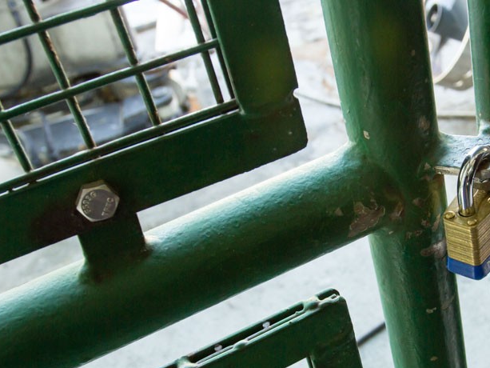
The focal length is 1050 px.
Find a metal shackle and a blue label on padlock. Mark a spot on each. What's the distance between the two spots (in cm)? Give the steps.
Metal shackle: at (471, 175), depth ≈ 49.3 cm
Blue label on padlock: at (489, 261), depth ≈ 50.9 cm
Offset across the image ≈ 4.1 cm
Depth offset = 50.9 - 49.3 = 1.6 cm
Total distance = √(offset across the image² + depth offset²) = √(4.1² + 1.6²) = 4.4 cm
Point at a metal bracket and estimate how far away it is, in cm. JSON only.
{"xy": [467, 142], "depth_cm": 51.2}
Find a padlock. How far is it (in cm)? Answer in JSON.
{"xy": [481, 214], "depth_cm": 49.8}
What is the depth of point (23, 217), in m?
0.450
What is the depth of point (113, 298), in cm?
47.6
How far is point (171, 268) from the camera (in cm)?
48.2
